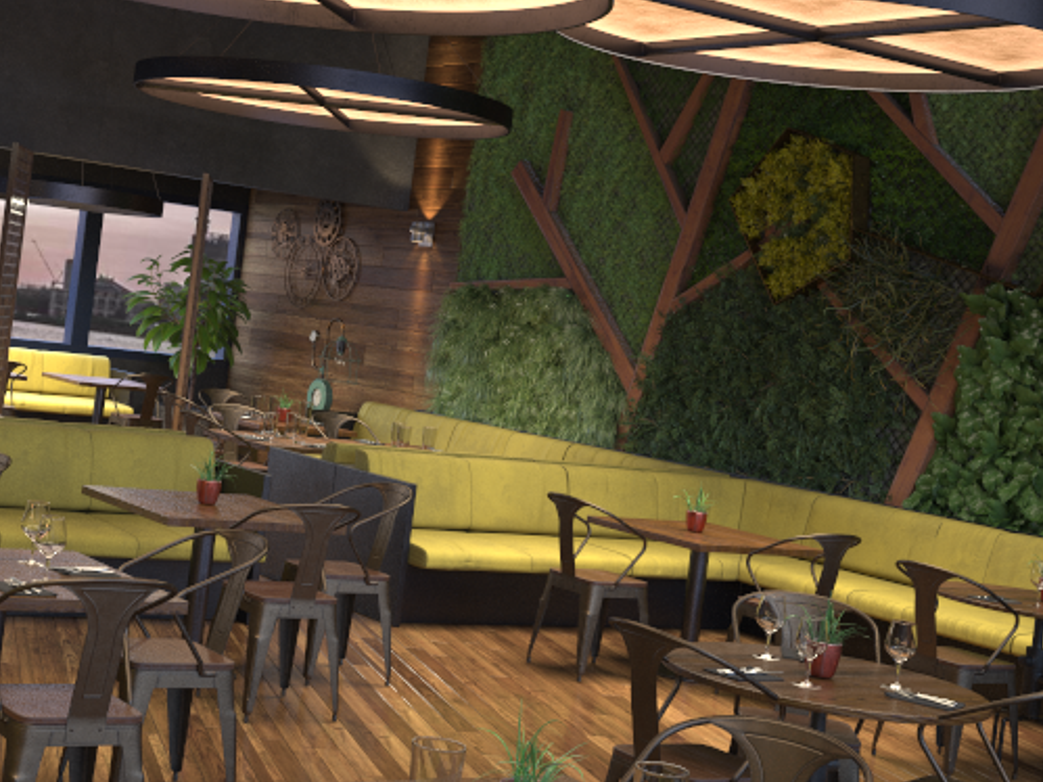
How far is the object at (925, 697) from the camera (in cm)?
561.2
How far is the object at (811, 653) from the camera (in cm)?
562.5
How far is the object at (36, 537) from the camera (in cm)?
610.9
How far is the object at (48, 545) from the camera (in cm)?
578.1
